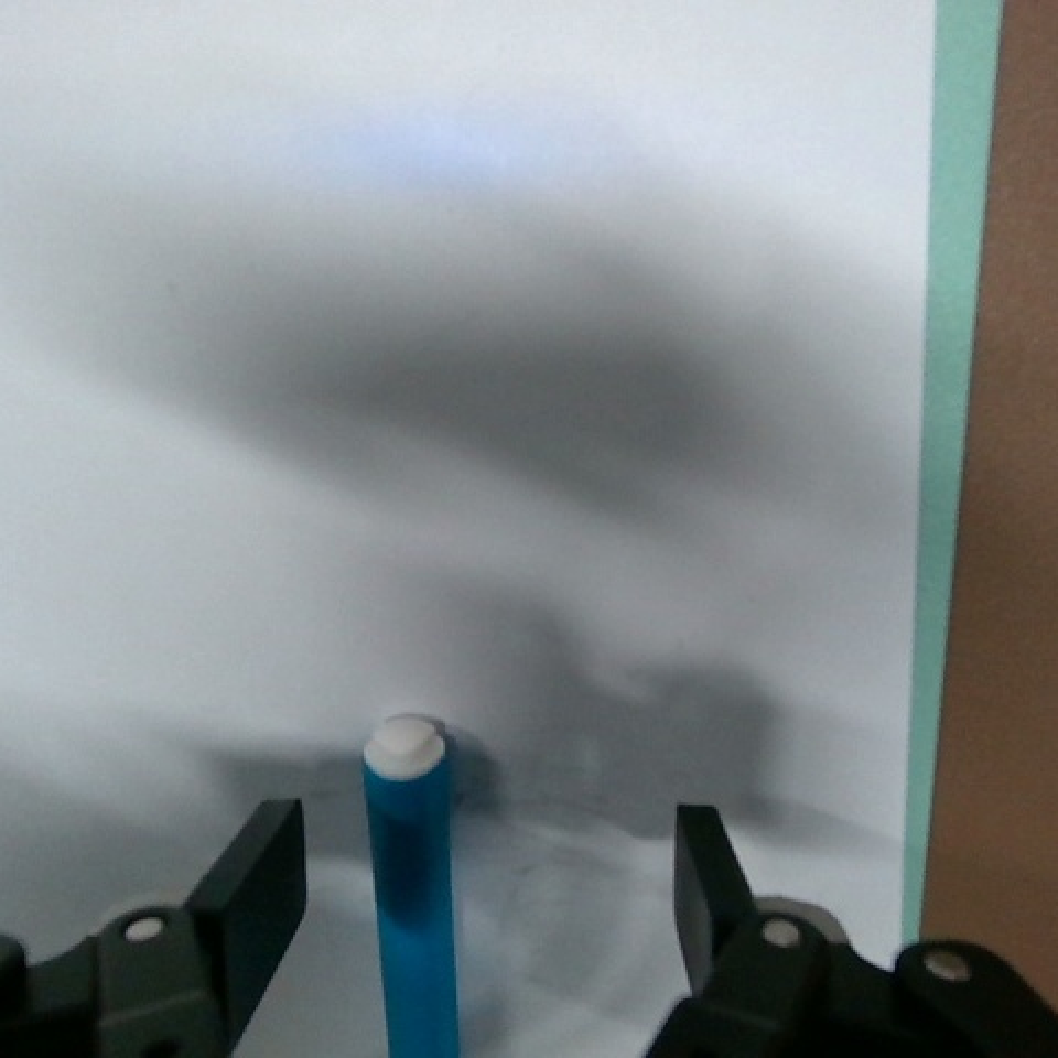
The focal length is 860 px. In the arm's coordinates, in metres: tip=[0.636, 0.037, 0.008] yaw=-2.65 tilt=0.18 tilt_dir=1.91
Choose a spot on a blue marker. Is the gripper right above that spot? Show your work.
Blue marker: at (408, 882)
Spot straight below the gripper: (499, 812)
Gap right in the image ≈ -0.016 m
Gap up in the image ≈ -0.007 m
Image right, in the arm's axes = (cos(yaw), sin(yaw)) = (cos(-2.65), sin(-2.65)) = (-0.882, -0.472)
Image up, in the arm's axes = (-sin(yaw), cos(yaw)) = (0.472, -0.882)
Move = gap right × image right + gap up × image up = -0.016 × (-0.882, -0.472) + (-0.007) × (0.472, -0.882) = (0.011, 0.014) m
Goal = tip + move = (0.636, 0.037) + (0.011, 0.014) = (0.647, 0.051) m
Length of the move = √(0.011² + 0.014²) = 0.018 m
Lined up (within 0.02 m)? 0.018 < 0.02, so yes
